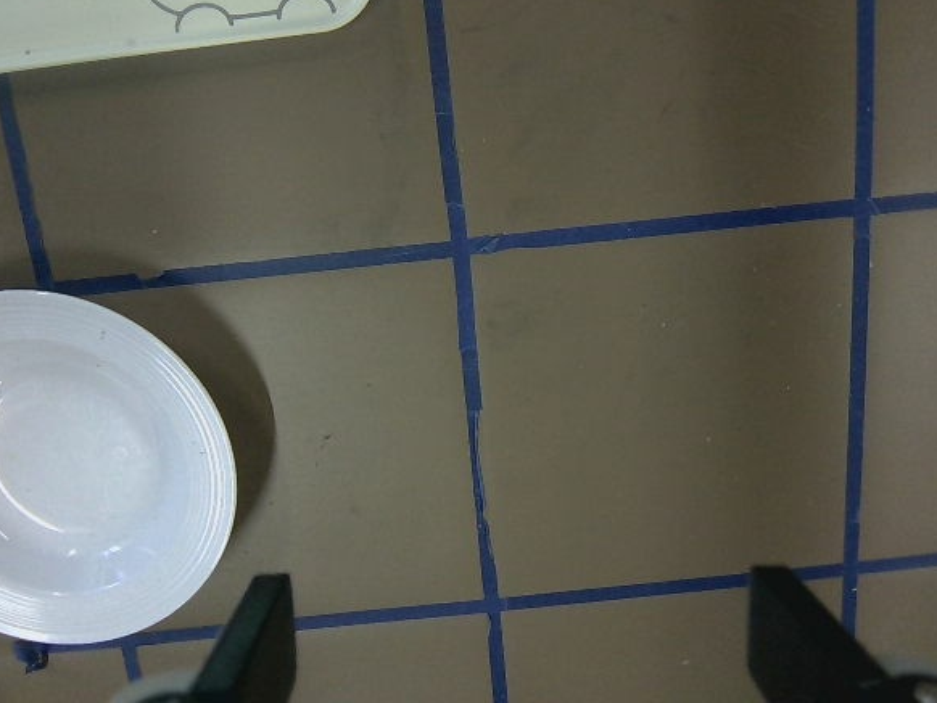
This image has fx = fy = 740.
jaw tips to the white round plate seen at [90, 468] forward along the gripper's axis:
30.0 centimetres
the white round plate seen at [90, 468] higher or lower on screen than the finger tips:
Higher
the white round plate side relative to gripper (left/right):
Left
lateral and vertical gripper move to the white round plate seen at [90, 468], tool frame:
24.4 centimetres left, then 6.5 centimetres down
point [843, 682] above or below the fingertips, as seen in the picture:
Below
